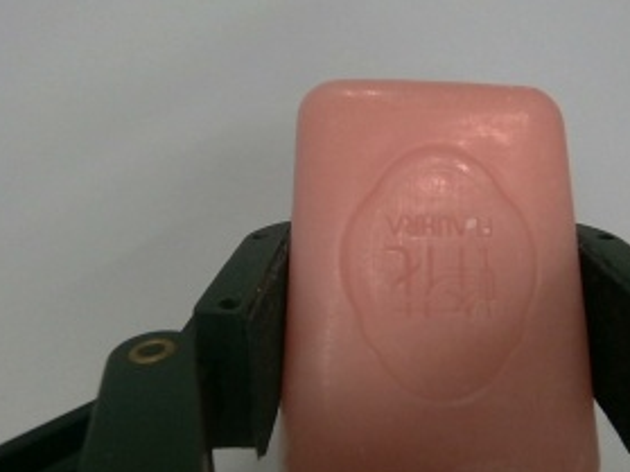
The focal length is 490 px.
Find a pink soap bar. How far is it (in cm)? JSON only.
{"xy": [439, 405], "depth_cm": 6.9}
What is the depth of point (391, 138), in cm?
7.7
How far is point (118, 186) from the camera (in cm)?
14.7
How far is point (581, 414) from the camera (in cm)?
7.2
